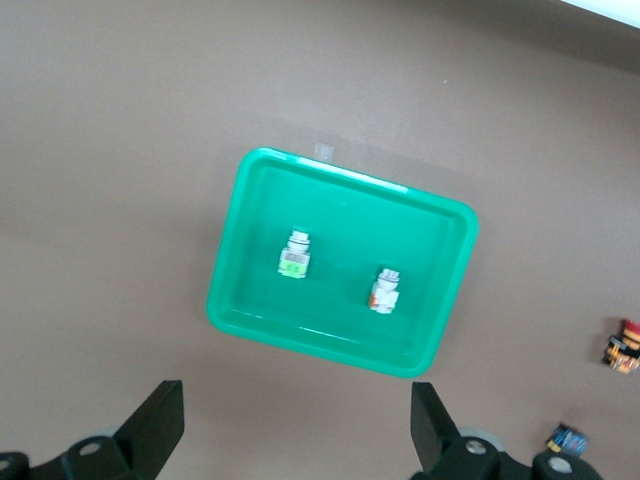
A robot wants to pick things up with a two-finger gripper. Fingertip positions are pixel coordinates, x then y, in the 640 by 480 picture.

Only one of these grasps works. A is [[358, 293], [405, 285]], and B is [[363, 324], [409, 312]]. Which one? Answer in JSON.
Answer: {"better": "A", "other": "misses"}

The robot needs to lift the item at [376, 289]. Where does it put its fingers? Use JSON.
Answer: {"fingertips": [[366, 283], [402, 294]]}

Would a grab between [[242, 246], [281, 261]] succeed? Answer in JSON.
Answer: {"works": false, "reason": "finger_hits_object"}

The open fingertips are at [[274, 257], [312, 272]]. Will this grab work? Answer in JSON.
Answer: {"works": true}

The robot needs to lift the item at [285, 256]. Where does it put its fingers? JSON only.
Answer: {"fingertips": [[276, 247], [316, 255]]}

